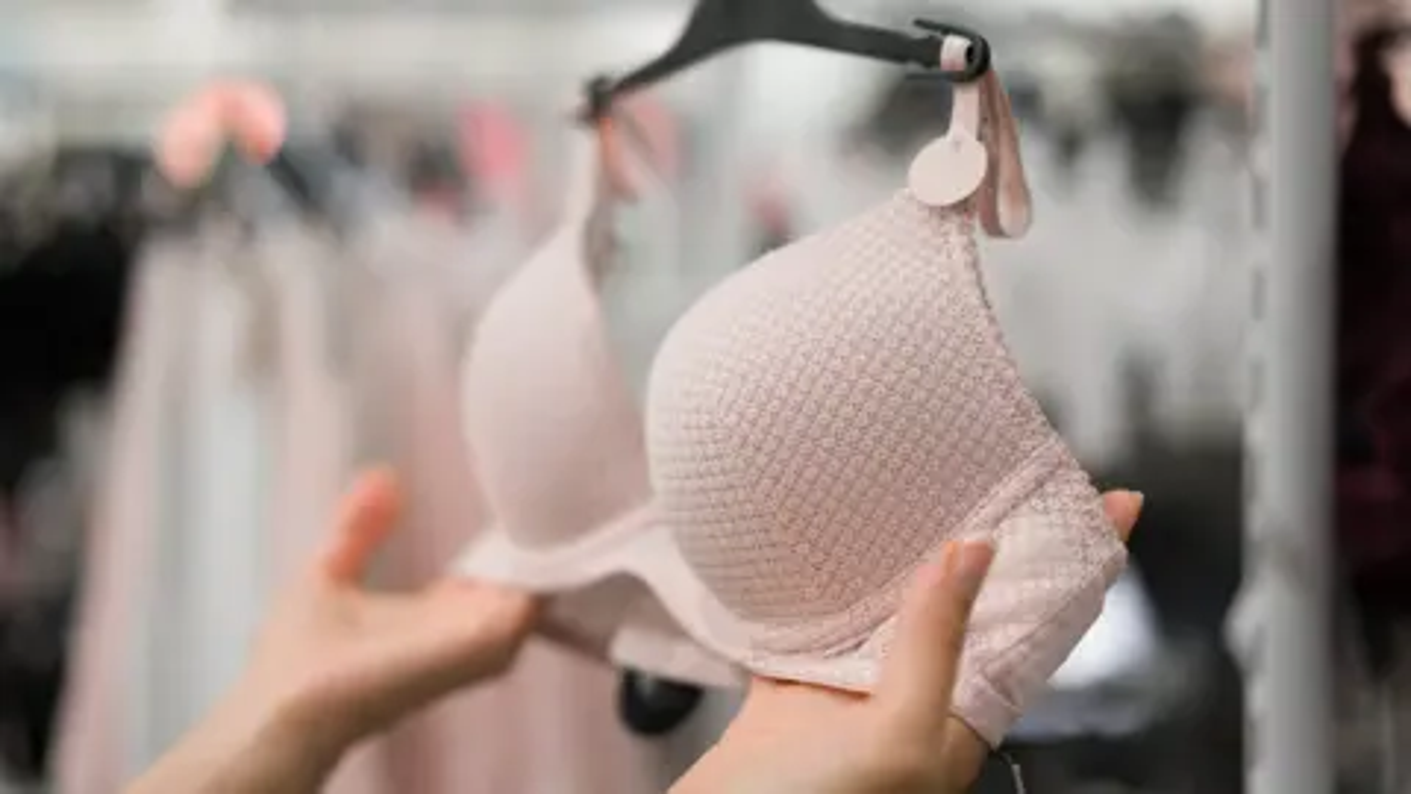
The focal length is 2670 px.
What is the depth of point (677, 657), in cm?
110.3
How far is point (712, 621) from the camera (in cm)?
102.9
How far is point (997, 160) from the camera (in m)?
0.953
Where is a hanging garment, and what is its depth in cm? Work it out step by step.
Pixel: (871, 445)
Edges: (859, 686), (948, 39)
Size in pixels = √((948 - 859)² + (686 - 39)²) = 653 px
True size ≈ 23.2 cm
Depth = focal length · true size / size in pixels = 2670 · 23.2 / 653 = 94.9 cm
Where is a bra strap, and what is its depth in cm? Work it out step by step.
Pixel: (997, 145)
Edges: (959, 36), (1018, 236)
Size in pixels = √((1018 - 959)² + (236 - 36)²) = 209 px
True size ≈ 7.5 cm
Depth = focal length · true size / size in pixels = 2670 · 7.5 / 209 = 95.8 cm
